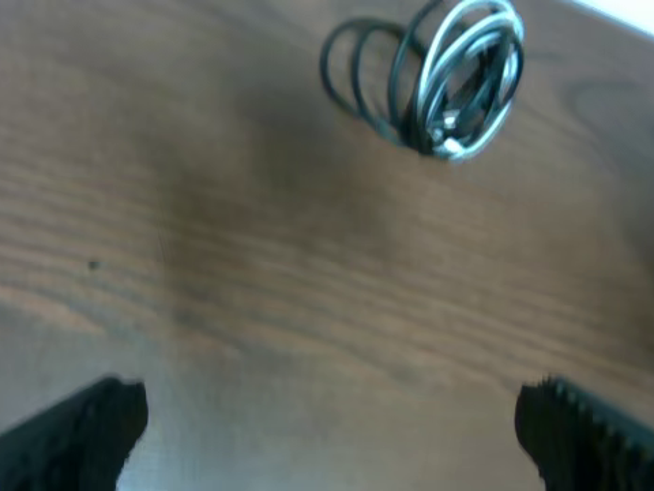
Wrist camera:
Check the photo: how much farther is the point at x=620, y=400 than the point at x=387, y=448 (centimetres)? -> 5.6 cm.
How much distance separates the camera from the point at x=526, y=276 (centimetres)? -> 31.4 cm.
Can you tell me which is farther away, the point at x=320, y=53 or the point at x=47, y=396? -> The point at x=320, y=53.
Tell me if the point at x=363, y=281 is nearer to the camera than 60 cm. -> Yes.
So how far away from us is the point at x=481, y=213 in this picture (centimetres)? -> 31.5 cm.
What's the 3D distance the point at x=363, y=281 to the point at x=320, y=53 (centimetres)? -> 16.0 cm.
